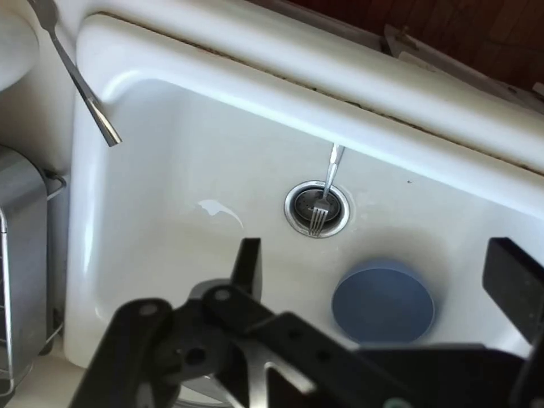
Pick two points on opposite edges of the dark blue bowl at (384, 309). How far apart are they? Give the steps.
True span ≈ 17.2 cm
Opposite edges: (331, 300), (433, 300)
Span in the image = 433 - 331 = 102 px
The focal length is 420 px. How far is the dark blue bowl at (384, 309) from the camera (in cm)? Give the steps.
Distance = focal length × true span / span in the image = 420 × 17.2 / 102 = 70.8 cm
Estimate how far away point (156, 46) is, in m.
0.42
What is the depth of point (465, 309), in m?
0.67
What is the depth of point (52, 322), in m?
0.64
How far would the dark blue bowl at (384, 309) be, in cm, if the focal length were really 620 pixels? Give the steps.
Distance = focal length × true span / span in the image = 620 × 17.2 / 102 = 104.5 cm
